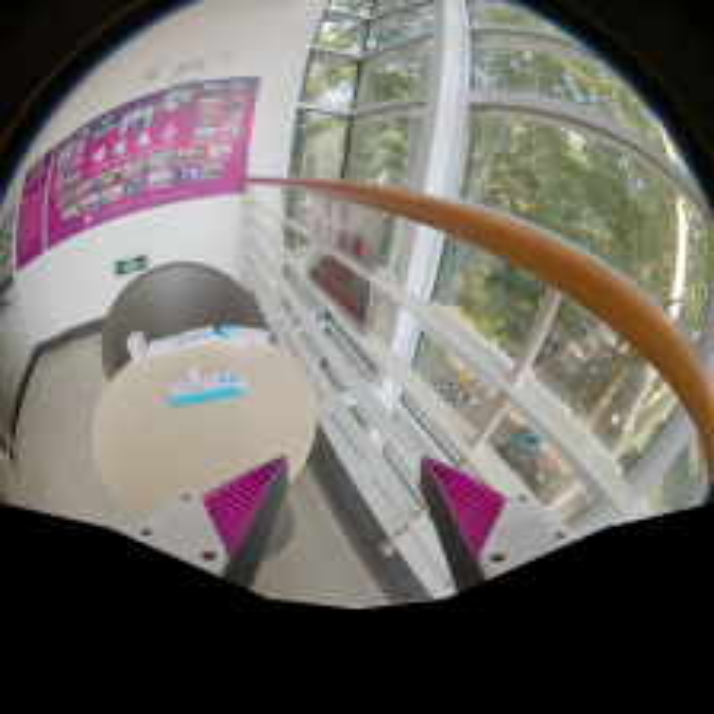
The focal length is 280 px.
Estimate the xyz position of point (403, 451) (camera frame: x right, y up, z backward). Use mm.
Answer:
(109, -225, -631)

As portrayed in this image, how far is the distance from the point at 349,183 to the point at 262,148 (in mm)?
1987

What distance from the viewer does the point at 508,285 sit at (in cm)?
138.1

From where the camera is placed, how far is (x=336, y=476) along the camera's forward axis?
1.16 metres

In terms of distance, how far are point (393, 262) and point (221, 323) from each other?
131.0 centimetres

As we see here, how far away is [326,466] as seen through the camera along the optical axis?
1.20m

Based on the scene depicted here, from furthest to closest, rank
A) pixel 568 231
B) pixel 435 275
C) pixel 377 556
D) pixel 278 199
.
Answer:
pixel 278 199
pixel 435 275
pixel 568 231
pixel 377 556

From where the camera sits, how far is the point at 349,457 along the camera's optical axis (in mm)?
983

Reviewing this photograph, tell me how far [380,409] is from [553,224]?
122.0cm

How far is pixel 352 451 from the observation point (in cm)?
100.3

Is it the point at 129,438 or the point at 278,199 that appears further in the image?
the point at 278,199

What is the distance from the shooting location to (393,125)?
5.356 ft

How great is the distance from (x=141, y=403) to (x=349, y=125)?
9.391ft

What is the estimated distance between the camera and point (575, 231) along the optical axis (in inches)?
35.38

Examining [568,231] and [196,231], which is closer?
[568,231]

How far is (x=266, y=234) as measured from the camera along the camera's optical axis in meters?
1.47

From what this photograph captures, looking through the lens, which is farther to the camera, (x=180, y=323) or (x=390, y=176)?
(x=390, y=176)

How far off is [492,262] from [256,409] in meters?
1.47

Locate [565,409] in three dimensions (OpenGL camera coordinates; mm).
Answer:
(988, -254, -1027)

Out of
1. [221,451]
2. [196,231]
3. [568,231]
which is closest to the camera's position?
[221,451]

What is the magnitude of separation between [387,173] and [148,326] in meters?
2.04

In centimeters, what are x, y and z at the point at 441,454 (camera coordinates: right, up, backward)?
(65.5, -76.6, -201.8)

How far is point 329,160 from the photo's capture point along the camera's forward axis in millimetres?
2228
